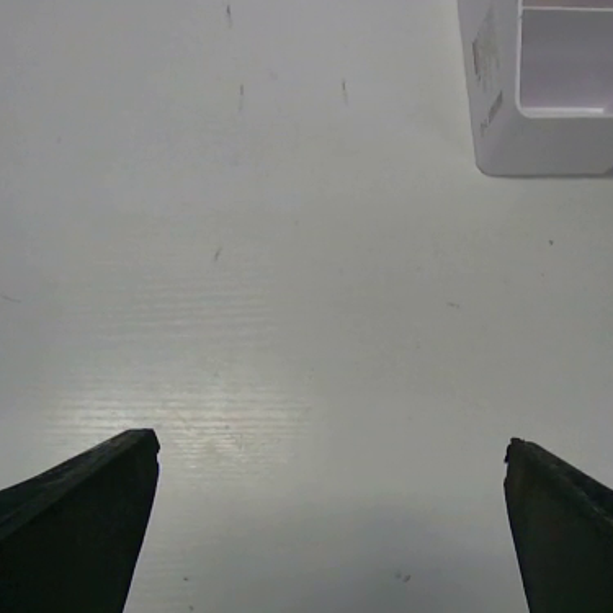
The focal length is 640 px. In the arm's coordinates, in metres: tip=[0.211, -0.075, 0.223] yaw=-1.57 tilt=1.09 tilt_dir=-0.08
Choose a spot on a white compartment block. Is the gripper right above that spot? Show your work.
White compartment block: at (599, 76)
Spot straight below the gripper: (286, 482)
Gap right in the image ~ 0.178 m
Gap up in the image ~ 0.239 m
Image right, in the arm's axes = (cos(yaw), sin(yaw)) = (cos(-1.57), sin(-1.57)) = (0.001, -1.000)
Image up, in the arm's axes = (-sin(yaw), cos(yaw)) = (1.000, 0.001)
Move = gap right * image right + gap up * image up = 0.178 * (0.001, -1.000) + 0.239 * (1.000, 0.001) = (0.239, -0.178) m
Target = tip + move = (0.211, -0.075) + (0.239, -0.178) = (0.450, -0.253) m
Length of the move = sqrt(0.239**2 + (-0.178)**2) = 0.298 m
Lined up (within 0.02 m)? 0.298 >= 0.02, so no
